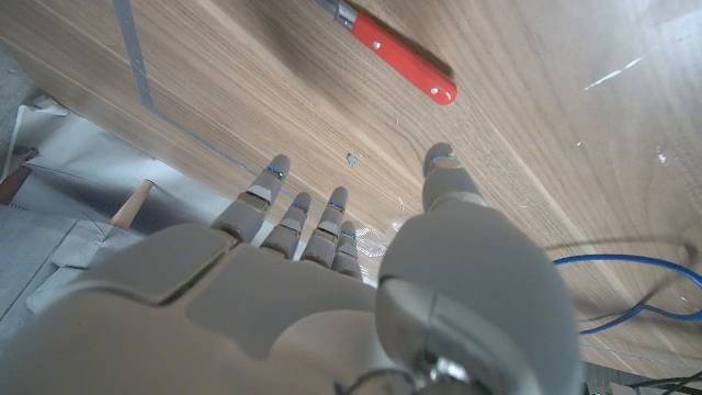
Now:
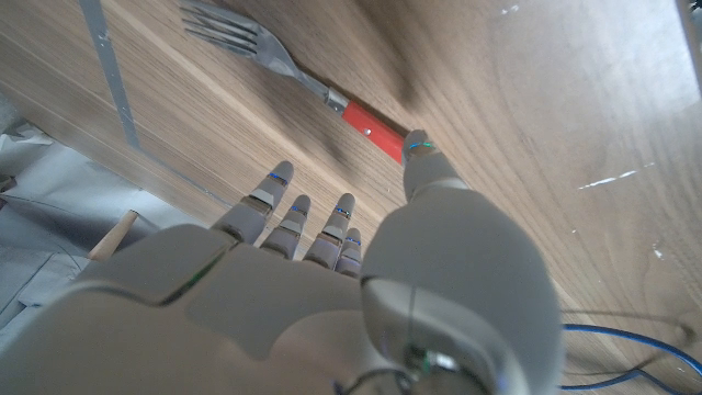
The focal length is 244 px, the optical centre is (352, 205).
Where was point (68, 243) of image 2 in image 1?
[91, 209]
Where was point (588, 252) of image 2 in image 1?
[593, 168]
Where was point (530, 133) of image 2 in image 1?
[536, 27]
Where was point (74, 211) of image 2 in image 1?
[93, 180]
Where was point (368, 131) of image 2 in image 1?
[377, 45]
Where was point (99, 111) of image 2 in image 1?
[113, 68]
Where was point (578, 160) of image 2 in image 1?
[583, 54]
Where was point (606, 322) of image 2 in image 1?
[609, 250]
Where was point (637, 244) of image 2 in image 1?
[641, 149]
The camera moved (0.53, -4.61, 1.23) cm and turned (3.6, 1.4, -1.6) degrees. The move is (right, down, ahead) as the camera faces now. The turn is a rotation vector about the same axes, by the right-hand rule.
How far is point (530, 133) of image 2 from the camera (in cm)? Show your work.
Same point in image 1: (536, 27)
Lens distortion: small, but non-square pixels can throw off triangulation
Estimated depth: about 14.0 cm
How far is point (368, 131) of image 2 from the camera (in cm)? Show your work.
Same point in image 1: (377, 45)
Lens distortion: small, but non-square pixels can throw off triangulation
Estimated depth: about 16.7 cm
